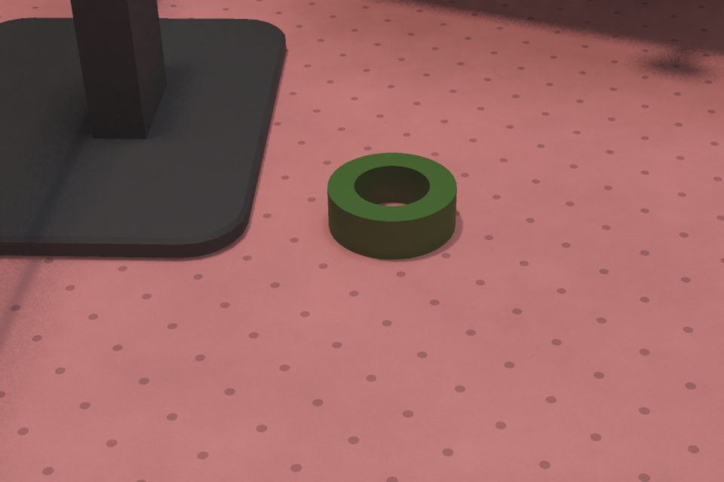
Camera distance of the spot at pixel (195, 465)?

I'd estimate 0.395 m.

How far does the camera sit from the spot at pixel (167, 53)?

The spot at pixel (167, 53) sits about 0.629 m away.

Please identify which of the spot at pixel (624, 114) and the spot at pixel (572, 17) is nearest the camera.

The spot at pixel (624, 114), by the look of it.

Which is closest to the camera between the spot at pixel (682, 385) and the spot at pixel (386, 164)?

The spot at pixel (682, 385) is closest.

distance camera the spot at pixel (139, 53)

Roughly 0.539 m from the viewpoint.

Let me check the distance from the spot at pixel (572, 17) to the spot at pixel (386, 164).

They're about 0.223 m apart.

